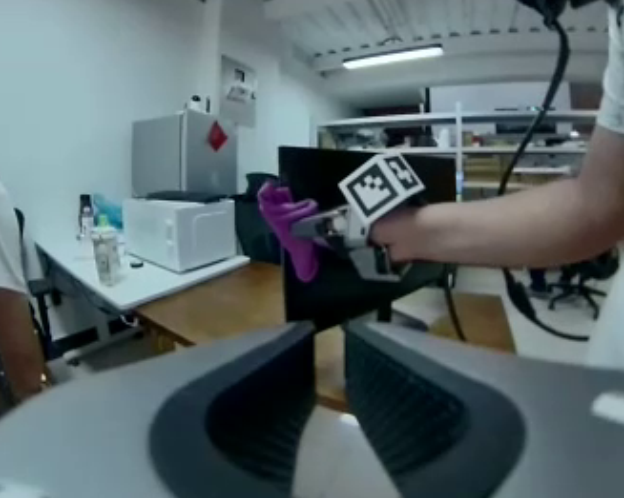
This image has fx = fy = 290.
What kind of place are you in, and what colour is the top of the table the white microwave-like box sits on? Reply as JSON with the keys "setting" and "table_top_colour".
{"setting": "indoor workspace or lab", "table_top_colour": "white"}
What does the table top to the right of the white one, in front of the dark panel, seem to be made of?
The brown table top seems to be made of wood.
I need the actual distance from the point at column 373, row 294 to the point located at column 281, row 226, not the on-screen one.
29 centimeters
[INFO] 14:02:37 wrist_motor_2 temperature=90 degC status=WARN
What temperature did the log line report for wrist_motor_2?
The log line reported 90 degC for wrist_motor_2.
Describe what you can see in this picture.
Beyond my gripper's two dark jaws, a person's arm reaches in from the right with a device bearing a black-and-white marker cube and a soft purple item at its end, in a room with tables, shelves and a small fridge-like box.
